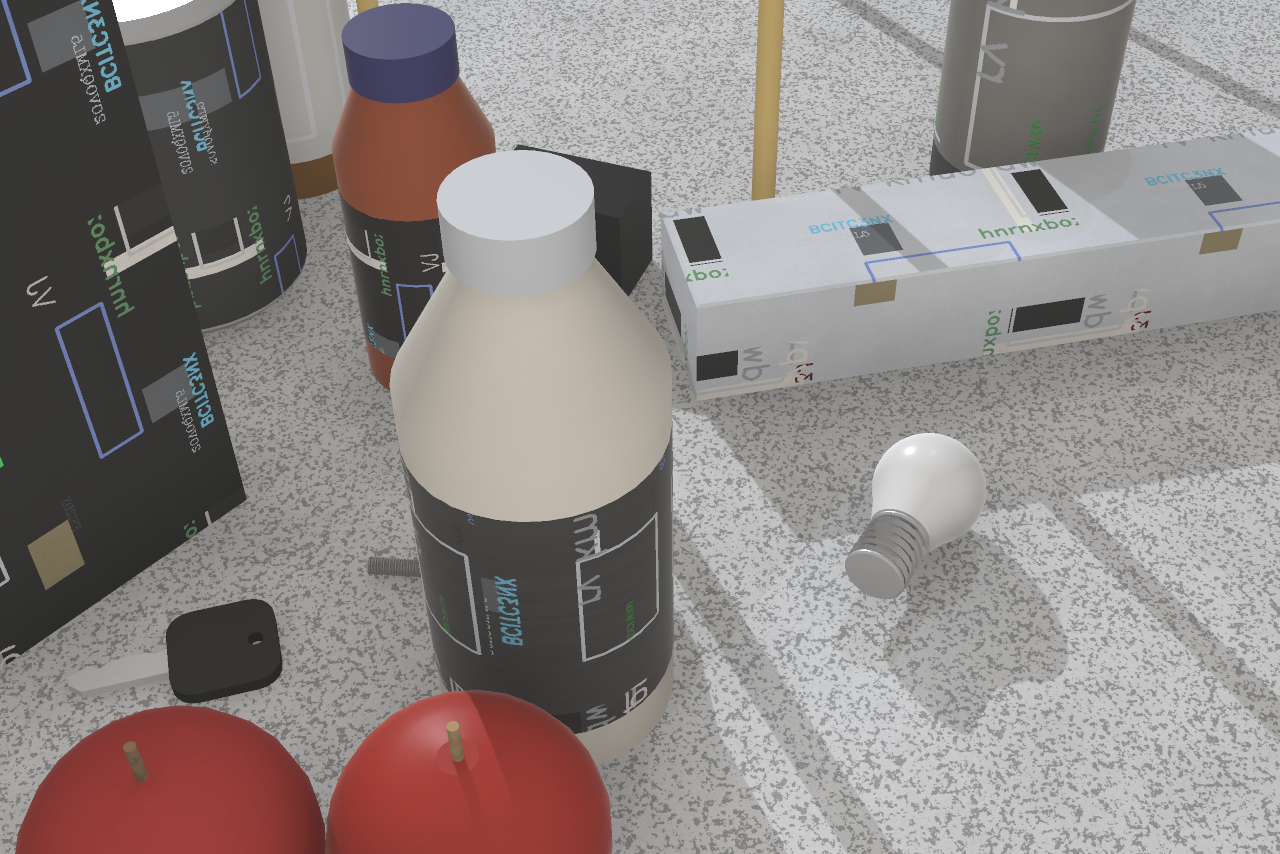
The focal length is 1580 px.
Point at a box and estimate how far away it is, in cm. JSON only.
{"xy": [972, 263], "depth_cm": 46.3}
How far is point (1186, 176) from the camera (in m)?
0.493
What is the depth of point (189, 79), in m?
0.444
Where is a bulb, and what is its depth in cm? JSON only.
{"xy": [915, 510], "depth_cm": 40.8}
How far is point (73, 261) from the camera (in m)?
0.365
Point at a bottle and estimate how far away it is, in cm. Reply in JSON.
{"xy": [400, 162], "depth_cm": 42.3}
